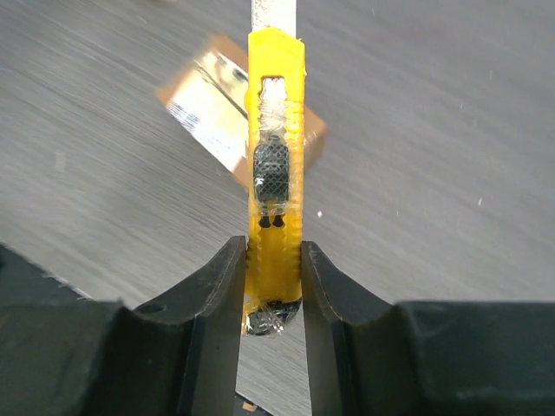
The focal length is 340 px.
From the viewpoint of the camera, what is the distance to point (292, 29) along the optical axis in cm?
12.9

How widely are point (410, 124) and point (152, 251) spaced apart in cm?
30.7

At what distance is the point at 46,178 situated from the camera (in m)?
0.353

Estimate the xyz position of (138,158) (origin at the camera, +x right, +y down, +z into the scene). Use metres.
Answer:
(-0.149, -0.053, 0.359)

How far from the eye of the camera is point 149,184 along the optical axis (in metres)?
0.355

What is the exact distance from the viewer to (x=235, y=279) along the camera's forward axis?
102mm

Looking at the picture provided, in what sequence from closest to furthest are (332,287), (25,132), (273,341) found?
(332,287), (273,341), (25,132)

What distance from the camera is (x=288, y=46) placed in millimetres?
125

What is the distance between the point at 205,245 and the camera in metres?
0.344

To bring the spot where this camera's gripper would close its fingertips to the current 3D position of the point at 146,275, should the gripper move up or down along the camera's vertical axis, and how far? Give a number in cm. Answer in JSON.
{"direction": "down", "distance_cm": 4.9}

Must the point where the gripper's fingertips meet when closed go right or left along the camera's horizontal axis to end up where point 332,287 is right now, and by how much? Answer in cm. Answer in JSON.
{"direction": "right", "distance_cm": 1.7}

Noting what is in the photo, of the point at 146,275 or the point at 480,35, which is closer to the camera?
the point at 146,275

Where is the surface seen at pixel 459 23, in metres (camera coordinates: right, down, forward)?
(0.214, -0.219, 0.399)

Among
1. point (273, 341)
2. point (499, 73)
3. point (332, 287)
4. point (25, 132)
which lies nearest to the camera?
point (332, 287)

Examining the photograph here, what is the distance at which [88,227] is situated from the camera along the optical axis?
1.131 ft

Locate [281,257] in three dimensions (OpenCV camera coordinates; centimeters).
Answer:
(0.1, 2.0, 13.6)

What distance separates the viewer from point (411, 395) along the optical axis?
0.034 meters

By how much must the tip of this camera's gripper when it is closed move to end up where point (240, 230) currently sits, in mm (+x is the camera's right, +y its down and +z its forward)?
(-36, 5, 199)

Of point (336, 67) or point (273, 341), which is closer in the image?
point (273, 341)

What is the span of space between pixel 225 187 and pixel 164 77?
0.146 m

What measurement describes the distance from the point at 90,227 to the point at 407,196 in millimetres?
330

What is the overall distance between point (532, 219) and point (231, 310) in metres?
0.386

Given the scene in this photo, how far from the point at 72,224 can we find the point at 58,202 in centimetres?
2.8

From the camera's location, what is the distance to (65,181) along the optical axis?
35.3 centimetres

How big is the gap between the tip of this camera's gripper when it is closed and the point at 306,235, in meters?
0.202

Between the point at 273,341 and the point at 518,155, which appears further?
the point at 518,155

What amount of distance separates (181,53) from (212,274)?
1.168 feet
